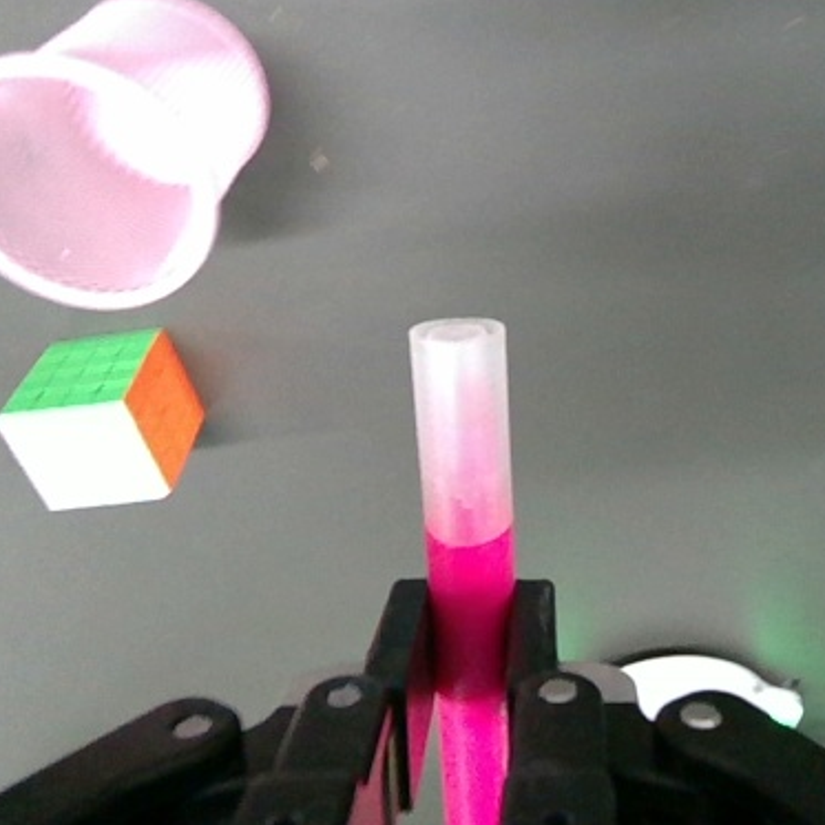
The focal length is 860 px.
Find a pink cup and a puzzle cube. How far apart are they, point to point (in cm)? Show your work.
Pink cup: pixel (94, 171), depth: about 35.2 cm
Puzzle cube: pixel (98, 421), depth: about 38.7 cm
Difference across the image: about 10.8 cm
Depth difference = 38.7 - 35.2 = 3.5 cm
Total distance = sqrt(difference across the image^2 + depth difference^2) = sqrt(10.8^2 + 3.5^2) = 11.4 cm
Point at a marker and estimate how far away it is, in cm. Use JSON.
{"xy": [463, 545], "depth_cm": 13.8}
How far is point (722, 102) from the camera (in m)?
0.36
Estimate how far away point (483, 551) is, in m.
0.14
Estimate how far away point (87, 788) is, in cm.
9.8
